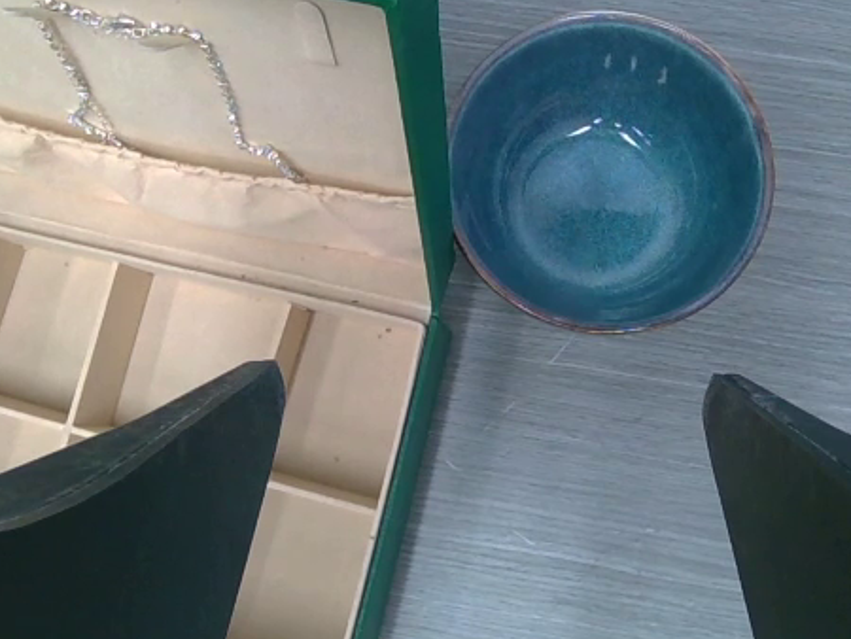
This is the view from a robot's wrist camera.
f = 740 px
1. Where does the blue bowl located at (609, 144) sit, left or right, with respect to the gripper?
Right.
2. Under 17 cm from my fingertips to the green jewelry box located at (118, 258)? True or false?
False.
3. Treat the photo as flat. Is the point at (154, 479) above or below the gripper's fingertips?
Below.
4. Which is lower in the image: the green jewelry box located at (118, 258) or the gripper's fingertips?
The gripper's fingertips.
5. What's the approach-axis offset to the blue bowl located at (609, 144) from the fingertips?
About 210 mm.
